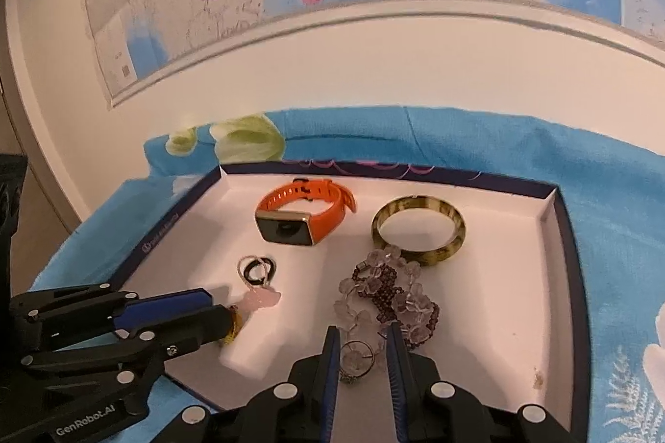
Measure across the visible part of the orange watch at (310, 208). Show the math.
Real span ≈ 7.0 cm
Edges: (262, 234), (347, 189)
Span in pixels = sqrt((347 - 262)^2 + (234 - 189)^2) = 96 px
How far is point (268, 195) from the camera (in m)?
0.224
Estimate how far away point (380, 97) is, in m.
0.263
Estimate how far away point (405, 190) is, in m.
0.214
